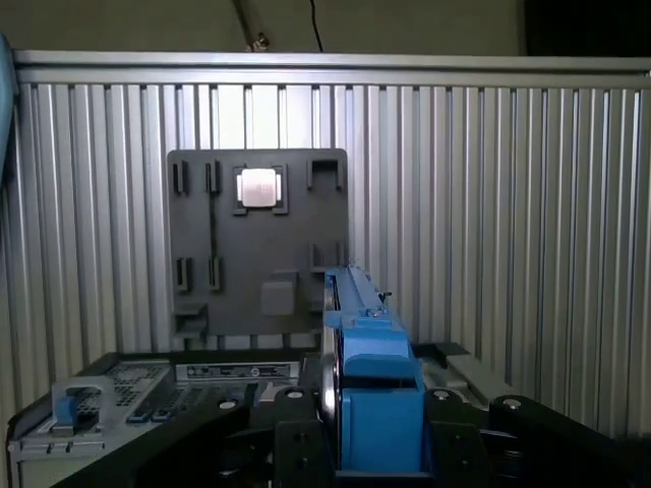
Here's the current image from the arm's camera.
<question>Am I right that the point at x=249, y=42 is closer to the camera than the point at x=520, y=86, or not? True or false?</question>
<answer>false</answer>
<question>how far away is the point at x=584, y=113 from the camera in this shot</question>
<answer>roughly 49.2 cm</answer>
<question>Is the point at x=381, y=361 more than 6.6 cm from where the picture was taken? True or false?</question>
<answer>true</answer>
